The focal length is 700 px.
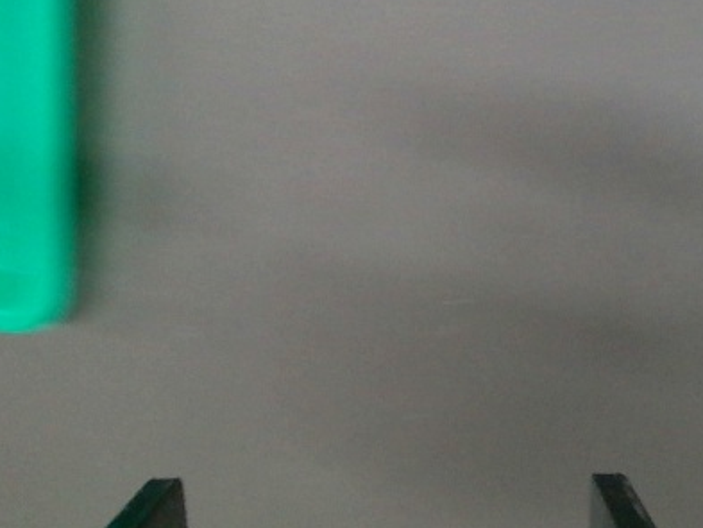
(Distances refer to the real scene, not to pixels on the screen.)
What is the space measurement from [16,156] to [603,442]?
0.382 meters

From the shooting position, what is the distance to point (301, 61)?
1.154 feet

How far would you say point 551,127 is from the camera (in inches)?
13.55

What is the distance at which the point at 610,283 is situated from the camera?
1.233 ft

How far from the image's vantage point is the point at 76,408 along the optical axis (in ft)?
1.567

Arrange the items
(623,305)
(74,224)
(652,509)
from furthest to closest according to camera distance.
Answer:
(652,509)
(74,224)
(623,305)

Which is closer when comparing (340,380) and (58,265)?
(58,265)

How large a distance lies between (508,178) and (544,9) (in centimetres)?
8.6

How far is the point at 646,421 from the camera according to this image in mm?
412

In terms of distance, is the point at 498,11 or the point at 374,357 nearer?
the point at 498,11

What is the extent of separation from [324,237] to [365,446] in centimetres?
14.9

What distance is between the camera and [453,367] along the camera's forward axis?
1.367ft

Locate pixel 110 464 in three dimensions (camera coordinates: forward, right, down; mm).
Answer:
(495, -163, 137)

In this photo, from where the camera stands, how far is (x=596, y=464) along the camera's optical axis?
43.2cm

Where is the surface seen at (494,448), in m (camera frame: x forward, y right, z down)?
(0.439, 0.092, 0.119)

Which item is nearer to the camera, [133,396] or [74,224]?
[74,224]

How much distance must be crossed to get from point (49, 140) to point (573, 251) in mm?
276

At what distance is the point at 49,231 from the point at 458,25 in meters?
0.239

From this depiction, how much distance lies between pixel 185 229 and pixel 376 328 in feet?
0.403

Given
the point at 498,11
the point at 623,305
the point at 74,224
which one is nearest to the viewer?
the point at 498,11

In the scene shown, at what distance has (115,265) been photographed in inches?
16.64

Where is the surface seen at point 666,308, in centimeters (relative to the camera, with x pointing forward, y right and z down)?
(37.7, 17.9, 2.6)

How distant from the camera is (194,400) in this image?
459mm
